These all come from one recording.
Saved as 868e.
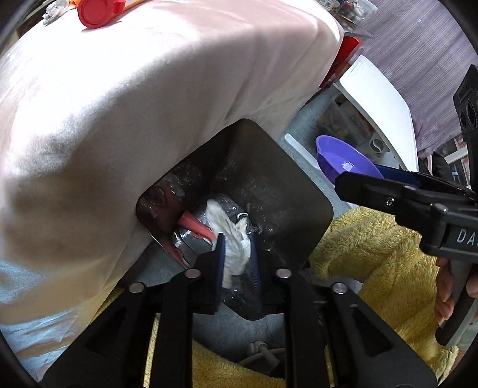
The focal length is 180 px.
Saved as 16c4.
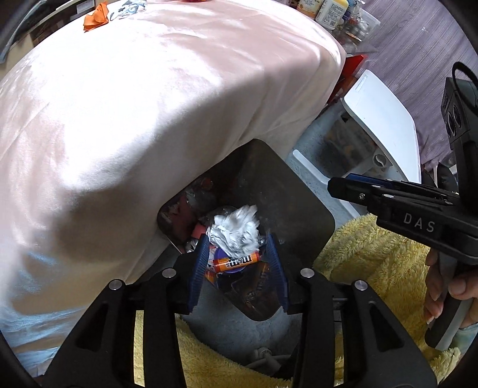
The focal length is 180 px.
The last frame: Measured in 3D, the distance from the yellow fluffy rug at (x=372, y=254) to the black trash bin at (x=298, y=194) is 18 cm.
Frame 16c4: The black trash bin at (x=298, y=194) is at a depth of 28 cm.
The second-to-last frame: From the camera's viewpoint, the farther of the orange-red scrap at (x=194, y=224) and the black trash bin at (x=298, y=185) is the orange-red scrap.
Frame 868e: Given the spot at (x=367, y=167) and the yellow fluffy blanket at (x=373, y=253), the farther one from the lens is the yellow fluffy blanket at (x=373, y=253).
